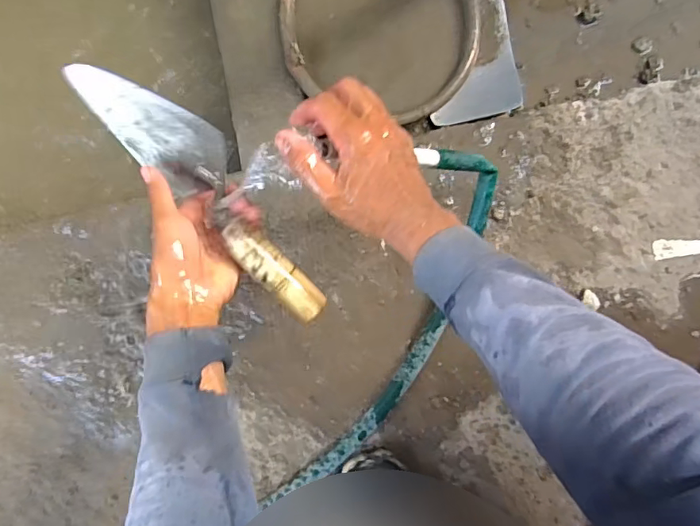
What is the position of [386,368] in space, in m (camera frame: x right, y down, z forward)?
(0.043, 0.127, 0.632)

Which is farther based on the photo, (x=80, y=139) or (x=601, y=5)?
(x=601, y=5)

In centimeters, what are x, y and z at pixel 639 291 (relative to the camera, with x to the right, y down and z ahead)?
(34.5, 3.3, 62.3)

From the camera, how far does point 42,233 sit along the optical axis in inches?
26.87

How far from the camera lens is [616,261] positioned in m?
0.62

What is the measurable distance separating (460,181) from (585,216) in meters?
0.15

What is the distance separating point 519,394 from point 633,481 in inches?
3.25

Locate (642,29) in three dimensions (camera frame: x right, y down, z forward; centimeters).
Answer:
(50.9, -40.8, 89.6)

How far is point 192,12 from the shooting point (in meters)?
0.81

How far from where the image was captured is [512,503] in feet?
2.02

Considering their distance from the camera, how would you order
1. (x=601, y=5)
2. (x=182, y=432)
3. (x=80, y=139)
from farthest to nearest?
(x=601, y=5) → (x=80, y=139) → (x=182, y=432)

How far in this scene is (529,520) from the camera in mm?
609

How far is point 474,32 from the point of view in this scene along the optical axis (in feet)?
2.21

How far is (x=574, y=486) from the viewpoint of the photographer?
337 millimetres

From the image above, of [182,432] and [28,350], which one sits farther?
[28,350]

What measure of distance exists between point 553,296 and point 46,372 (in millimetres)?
620

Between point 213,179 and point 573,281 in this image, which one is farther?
point 573,281

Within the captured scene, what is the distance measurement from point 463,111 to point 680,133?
33.3 cm

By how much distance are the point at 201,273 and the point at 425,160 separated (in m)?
0.24

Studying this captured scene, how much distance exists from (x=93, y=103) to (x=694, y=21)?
0.98 metres

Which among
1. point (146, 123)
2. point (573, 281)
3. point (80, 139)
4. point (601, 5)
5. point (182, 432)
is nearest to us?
point (182, 432)

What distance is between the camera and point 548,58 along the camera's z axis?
889 mm

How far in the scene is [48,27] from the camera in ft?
2.71
